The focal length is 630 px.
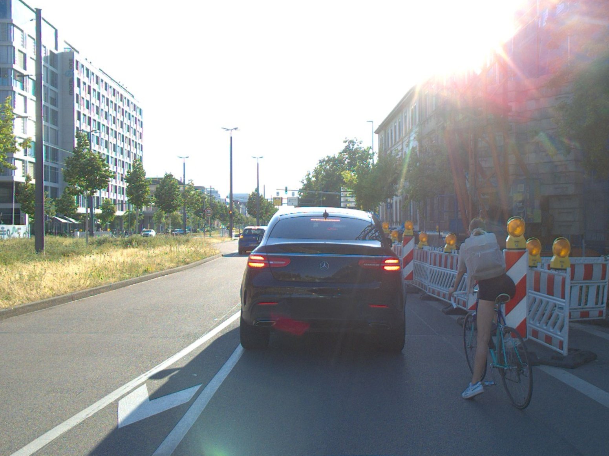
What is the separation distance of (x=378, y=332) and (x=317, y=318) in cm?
126

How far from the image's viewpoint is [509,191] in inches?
603

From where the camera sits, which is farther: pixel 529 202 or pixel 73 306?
pixel 529 202

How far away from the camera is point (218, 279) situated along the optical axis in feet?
58.4

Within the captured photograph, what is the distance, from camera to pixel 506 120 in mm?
15131

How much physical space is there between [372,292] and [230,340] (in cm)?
245

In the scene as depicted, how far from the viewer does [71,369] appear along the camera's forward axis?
6.84m

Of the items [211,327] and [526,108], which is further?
[526,108]

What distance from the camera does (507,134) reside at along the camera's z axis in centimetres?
1491

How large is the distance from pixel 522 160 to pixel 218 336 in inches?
387

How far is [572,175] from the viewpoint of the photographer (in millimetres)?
15658

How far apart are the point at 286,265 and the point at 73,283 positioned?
8418 millimetres

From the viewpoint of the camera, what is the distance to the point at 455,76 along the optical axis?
15.2 meters

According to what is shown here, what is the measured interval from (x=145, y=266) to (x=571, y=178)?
502 inches

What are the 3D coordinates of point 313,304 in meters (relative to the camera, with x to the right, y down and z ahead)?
(0.10, 0.80, 6.95)

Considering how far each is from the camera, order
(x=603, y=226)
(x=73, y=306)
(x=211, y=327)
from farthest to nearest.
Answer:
(x=603, y=226) > (x=73, y=306) > (x=211, y=327)

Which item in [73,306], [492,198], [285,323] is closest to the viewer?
[285,323]

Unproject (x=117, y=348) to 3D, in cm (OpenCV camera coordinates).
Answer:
(-229, 141, 796)

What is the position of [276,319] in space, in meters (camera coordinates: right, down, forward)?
(-0.30, 0.96, 6.99)

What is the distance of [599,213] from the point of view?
17.6 m

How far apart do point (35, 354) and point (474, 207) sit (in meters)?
11.3

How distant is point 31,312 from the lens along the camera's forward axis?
10790mm
